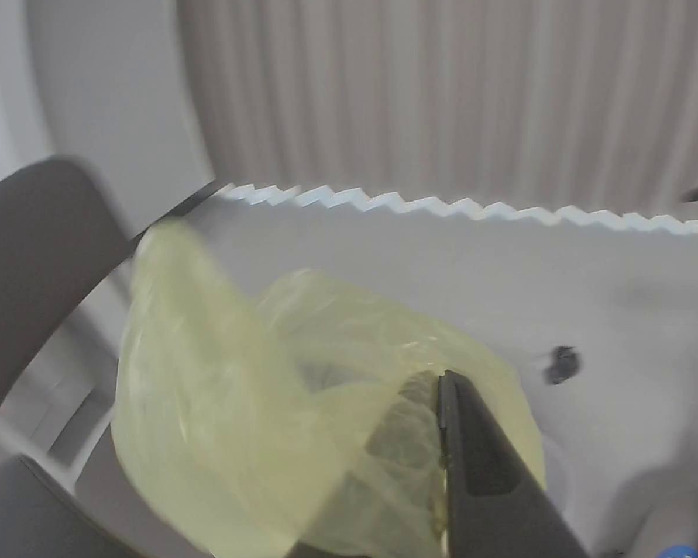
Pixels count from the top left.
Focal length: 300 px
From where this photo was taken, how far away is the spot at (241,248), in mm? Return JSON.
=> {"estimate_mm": 1573}
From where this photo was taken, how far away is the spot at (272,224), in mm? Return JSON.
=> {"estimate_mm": 1706}
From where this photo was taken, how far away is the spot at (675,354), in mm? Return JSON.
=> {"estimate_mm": 641}
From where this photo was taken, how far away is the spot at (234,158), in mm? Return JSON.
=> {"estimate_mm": 1885}
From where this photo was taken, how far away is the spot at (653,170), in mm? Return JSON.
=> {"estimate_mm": 895}
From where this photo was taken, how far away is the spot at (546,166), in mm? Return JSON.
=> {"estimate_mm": 1151}
